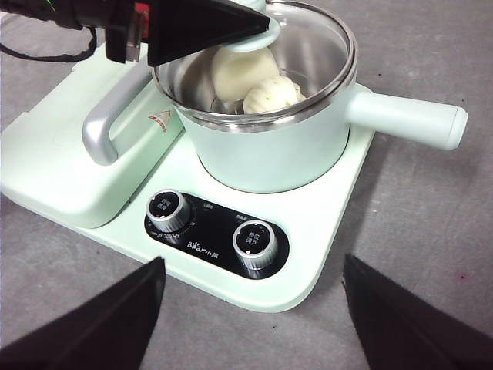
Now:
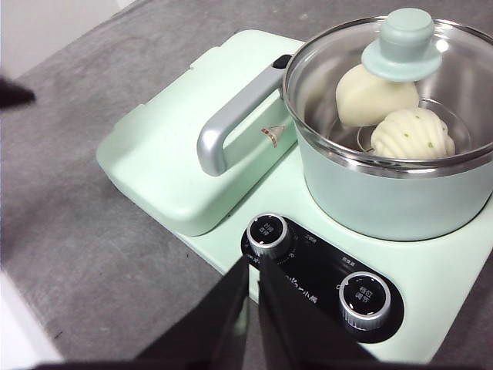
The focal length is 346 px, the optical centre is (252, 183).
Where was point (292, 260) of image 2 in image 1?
[193, 228]
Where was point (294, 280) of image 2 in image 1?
[197, 243]
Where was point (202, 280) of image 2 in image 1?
[116, 272]
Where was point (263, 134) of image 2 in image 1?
[151, 120]
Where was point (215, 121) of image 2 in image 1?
[96, 112]
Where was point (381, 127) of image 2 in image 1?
[249, 95]
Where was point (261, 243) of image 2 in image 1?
[161, 217]
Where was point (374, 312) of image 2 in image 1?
[263, 249]
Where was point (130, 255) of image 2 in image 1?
[38, 265]
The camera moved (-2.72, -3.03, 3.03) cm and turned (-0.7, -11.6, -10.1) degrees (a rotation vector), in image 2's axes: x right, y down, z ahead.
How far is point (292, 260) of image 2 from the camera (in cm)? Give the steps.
Match in image 1: (193, 228)
Lens distortion: small
Without the rotation = (193, 228) rotated by (0.7, 11.6, 10.1) degrees = (257, 218)
Parallax in y = 218 − 260 = -42 px
Pixels from centre = 218 − 183 = 35 px
Depth = (focal length × move down − pixels from centre × move ahead) / parallax = (346 × (-3.03) − 35 × 3.03) / (-42) = (-1048.38 − 106.05) / (-42) = -1154.43 / (-42) = 27.5 cm
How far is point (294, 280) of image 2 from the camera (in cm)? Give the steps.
Match in image 1: (197, 243)
Lens distortion: small
Without the rotation = (197, 243) rotated by (0.7, 11.6, 10.1) degrees = (258, 234)
Parallax in y = 234 − 280 = -46 px
Pixels from centre = 234 − 183 = 51 px
Depth = (focal length × move down − pixels from centre × move ahead) / parallax = (346 × (-3.03) − 51 × 3.03) / (-46) = (-1048.38 − 154.53) / (-46) = -1202.91 / (-46) = 26.2 cm
